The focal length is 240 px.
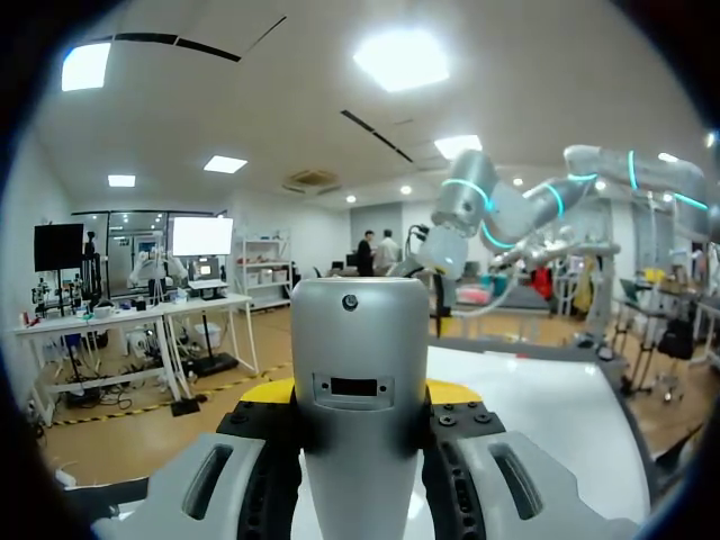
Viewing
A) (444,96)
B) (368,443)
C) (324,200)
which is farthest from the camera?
(324,200)

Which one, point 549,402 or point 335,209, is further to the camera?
point 335,209

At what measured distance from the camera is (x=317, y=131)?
245.8 centimetres

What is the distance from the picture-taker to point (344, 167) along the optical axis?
365.2 centimetres

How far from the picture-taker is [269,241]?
466.3 centimetres

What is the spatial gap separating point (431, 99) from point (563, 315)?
14.211 feet

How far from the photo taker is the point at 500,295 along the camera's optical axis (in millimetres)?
1729

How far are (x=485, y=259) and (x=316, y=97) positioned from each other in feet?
14.594

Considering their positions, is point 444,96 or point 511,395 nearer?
point 511,395

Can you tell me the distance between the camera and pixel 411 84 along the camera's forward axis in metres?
1.518

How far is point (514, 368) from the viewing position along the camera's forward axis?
514mm

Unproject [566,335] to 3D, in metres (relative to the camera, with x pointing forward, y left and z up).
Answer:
(2.403, -2.837, -0.813)

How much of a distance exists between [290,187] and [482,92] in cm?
395.1

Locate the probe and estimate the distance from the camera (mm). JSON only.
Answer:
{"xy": [360, 381], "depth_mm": 74}

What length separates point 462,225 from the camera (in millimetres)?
389

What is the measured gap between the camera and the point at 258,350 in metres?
2.536

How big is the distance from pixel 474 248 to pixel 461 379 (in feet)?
16.050

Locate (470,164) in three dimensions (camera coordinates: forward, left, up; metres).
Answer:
(0.398, -0.207, 0.223)
